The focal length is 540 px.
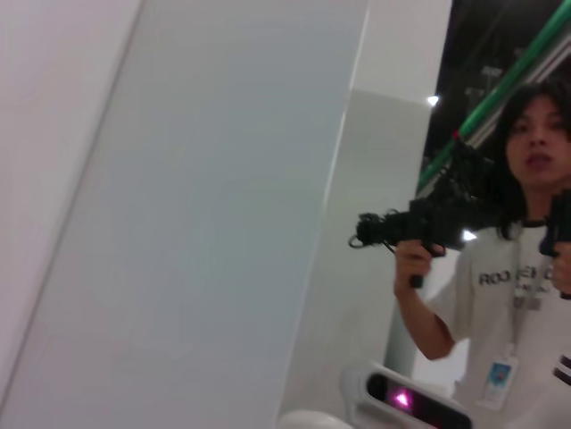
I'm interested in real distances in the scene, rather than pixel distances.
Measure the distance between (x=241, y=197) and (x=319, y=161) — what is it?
14.0 centimetres

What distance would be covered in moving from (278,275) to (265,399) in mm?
181

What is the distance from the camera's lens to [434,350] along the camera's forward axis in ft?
3.66

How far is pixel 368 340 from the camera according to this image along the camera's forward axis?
73.09 inches

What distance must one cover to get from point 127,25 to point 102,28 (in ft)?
0.29

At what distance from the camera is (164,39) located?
90.1cm

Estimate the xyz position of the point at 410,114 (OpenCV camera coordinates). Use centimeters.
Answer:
(47.8, -37.3, 199.0)

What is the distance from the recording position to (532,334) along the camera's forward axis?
3.005 ft

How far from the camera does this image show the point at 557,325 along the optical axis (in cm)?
89.4

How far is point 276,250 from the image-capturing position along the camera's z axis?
2.752ft

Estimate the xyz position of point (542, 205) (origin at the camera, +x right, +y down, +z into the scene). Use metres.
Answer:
(0.515, -0.023, 1.077)

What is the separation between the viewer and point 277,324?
2.682ft

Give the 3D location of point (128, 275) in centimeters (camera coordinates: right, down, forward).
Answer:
(-22.7, 8.8, 81.7)

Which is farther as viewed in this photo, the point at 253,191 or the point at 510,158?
the point at 510,158

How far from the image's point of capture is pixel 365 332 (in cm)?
186.1

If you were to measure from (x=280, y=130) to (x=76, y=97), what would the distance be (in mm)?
308

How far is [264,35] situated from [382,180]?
1117 millimetres

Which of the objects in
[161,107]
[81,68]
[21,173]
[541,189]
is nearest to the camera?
[21,173]

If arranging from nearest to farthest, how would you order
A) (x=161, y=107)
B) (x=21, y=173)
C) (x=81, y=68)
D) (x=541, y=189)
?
(x=21, y=173)
(x=81, y=68)
(x=161, y=107)
(x=541, y=189)

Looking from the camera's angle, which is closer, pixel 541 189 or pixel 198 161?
pixel 198 161

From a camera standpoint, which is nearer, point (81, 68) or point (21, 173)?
point (21, 173)

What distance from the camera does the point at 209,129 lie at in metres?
0.87

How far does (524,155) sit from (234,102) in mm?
594
